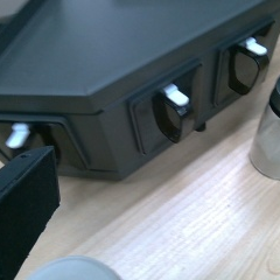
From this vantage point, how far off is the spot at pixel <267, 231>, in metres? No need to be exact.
Measured from the camera, the spot at pixel <267, 231> is 0.23 m away.
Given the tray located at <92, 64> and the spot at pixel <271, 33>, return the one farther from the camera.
In this photo, of the tray located at <92, 64> and the spot at pixel <271, 33>, the more distant one is the spot at pixel <271, 33>.
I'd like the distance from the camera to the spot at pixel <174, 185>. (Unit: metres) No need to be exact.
The distance from the camera to the spot at pixel <174, 185> is 0.27 m.
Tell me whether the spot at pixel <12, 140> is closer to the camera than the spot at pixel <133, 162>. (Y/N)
Y
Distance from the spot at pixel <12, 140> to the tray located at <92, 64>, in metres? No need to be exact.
The distance from the tray located at <92, 64> to the spot at pixel <12, 140> is 0.11 m.
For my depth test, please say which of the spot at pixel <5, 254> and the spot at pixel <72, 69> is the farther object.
Comparing the spot at pixel <5, 254> with the spot at pixel <72, 69>, the object at greater depth is the spot at pixel <72, 69>.
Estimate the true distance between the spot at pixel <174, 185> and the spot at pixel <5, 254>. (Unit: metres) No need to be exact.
The estimated distance from the spot at pixel <5, 254> to the spot at pixel <174, 185> is 0.22 m.
